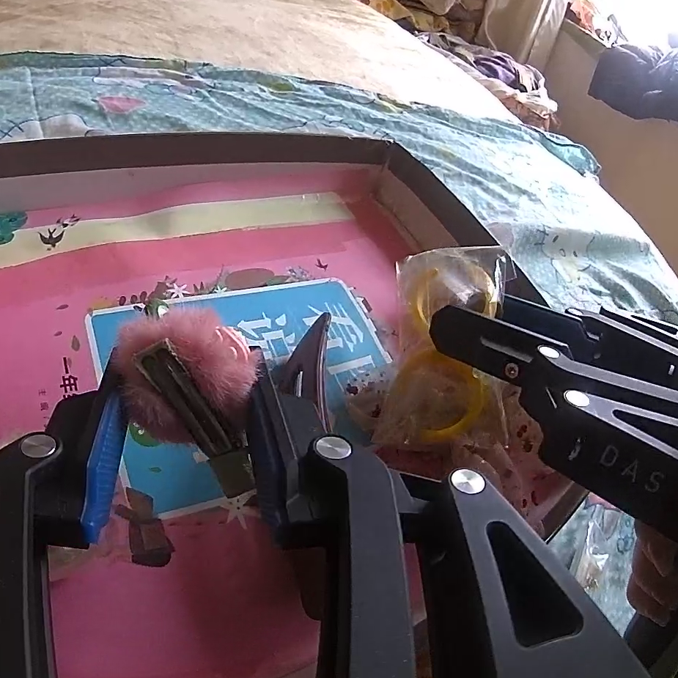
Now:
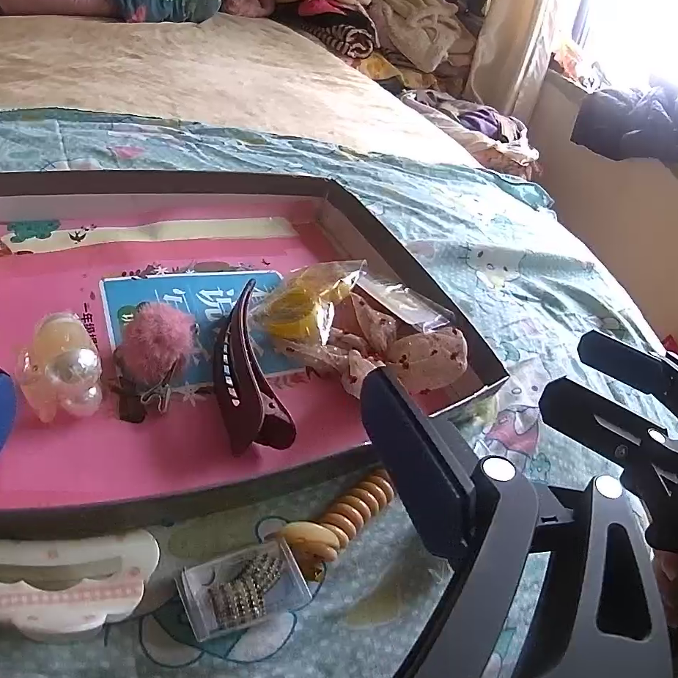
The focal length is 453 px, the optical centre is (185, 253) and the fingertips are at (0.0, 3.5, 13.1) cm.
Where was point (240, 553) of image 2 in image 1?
out of view
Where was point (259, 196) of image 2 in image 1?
[301, 164]
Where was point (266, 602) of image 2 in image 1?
out of view
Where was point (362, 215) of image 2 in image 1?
[433, 188]
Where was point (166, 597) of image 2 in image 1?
out of view
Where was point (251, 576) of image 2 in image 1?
out of view
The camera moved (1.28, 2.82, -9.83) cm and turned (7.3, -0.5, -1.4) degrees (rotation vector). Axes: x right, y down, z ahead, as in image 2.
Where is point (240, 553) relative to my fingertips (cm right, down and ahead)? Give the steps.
In image 1: out of view, so can't triangulate
Estimated depth ≈ 13.8 cm
Right of the camera ≈ 2.0 cm
Down from the camera ≈ 11.0 cm
From the fingertips = (right, down, depth) - fingertips = (2.0, 11.0, 13.8) - (0.0, 3.5, 13.1) = (2.0, 7.5, 0.7) cm
Would the fingertips close on that exact spot? no
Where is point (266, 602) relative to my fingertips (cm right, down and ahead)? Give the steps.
In image 1: out of view, so can't triangulate
Estimated depth ≈ 12.5 cm
Right of the camera ≈ 2.9 cm
Down from the camera ≈ 12.6 cm
From the fingertips = (right, down, depth) - fingertips = (2.9, 12.6, 12.5) - (0.0, 3.5, 13.1) = (2.9, 9.1, -0.6) cm
Would the fingertips close on that exact spot? no
